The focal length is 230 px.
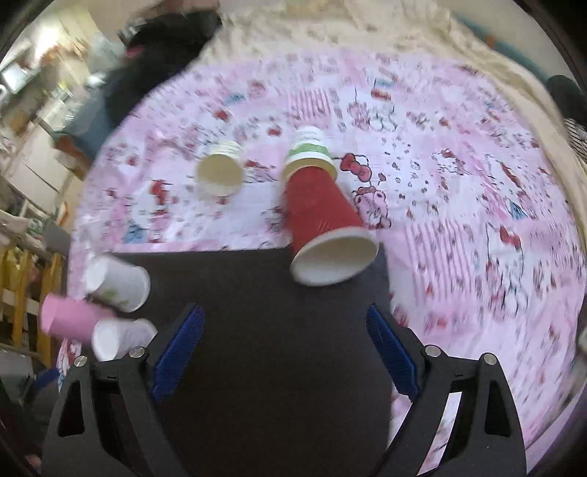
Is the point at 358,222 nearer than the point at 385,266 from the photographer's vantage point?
Yes

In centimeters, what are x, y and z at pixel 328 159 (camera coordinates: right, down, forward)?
(5.4, -10.3, 26.1)

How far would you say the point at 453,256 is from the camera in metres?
0.220

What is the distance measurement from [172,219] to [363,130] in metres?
0.349

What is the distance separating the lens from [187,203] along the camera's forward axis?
1.132 ft

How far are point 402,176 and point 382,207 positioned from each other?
64 millimetres

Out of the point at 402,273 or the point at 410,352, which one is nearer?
the point at 410,352

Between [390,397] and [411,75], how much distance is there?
67.0cm

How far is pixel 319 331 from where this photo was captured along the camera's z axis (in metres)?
0.233

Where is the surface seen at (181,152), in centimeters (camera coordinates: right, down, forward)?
(-20.5, -18.3, 39.3)

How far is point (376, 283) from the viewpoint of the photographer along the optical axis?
9.57 inches

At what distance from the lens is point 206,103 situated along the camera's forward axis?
450 millimetres

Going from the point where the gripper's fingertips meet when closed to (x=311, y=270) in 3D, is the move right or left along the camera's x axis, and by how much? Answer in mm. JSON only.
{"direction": "right", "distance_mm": 27}

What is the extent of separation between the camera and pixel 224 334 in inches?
9.73

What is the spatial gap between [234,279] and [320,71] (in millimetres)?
511

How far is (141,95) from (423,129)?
785 mm

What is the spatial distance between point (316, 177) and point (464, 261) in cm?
21.4

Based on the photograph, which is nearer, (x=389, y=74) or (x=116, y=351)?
(x=116, y=351)

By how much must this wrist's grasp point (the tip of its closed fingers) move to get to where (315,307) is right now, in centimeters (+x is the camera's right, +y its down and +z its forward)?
(3.4, 3.4, 11.6)

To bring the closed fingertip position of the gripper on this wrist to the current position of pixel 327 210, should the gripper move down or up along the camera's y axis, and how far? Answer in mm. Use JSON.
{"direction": "up", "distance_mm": 67}

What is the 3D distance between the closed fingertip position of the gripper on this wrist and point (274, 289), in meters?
0.134

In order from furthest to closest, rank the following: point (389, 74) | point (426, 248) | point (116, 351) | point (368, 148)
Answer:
point (389, 74) > point (368, 148) > point (426, 248) > point (116, 351)

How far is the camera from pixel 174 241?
1.040 ft

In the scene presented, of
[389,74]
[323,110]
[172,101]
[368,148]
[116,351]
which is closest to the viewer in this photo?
[116,351]

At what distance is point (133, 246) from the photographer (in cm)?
32.3

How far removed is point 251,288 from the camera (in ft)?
0.873

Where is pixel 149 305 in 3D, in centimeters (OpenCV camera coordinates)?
(-19.4, 8.8, 27.5)
